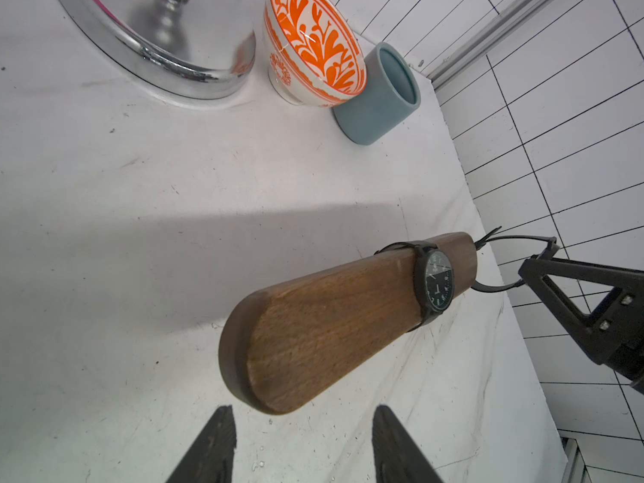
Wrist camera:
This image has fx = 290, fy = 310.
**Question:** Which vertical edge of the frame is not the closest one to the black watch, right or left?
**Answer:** left

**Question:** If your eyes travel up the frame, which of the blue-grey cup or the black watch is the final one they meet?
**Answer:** the blue-grey cup

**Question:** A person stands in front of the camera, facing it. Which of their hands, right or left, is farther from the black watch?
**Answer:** right

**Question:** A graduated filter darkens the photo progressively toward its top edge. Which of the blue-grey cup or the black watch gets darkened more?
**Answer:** the blue-grey cup

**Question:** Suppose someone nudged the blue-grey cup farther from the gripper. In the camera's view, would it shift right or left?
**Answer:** right

